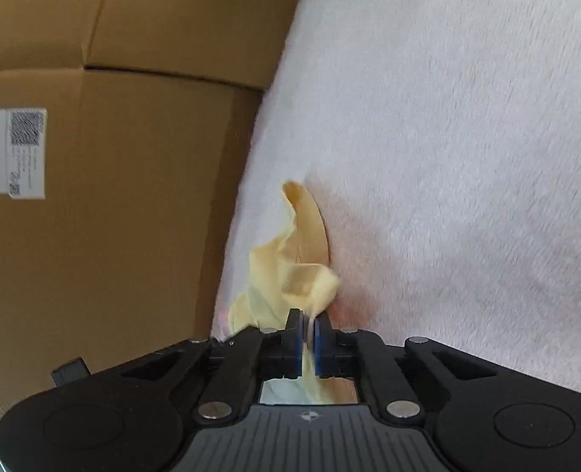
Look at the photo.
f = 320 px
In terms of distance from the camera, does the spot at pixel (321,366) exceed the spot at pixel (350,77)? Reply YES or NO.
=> NO.
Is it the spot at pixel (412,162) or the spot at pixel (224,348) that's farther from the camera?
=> The spot at pixel (412,162).
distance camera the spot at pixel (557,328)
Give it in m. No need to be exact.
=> 0.08 m.
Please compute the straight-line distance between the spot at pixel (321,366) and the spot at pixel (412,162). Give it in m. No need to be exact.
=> 0.11 m.
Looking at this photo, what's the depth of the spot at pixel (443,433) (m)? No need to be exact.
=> 0.04 m.
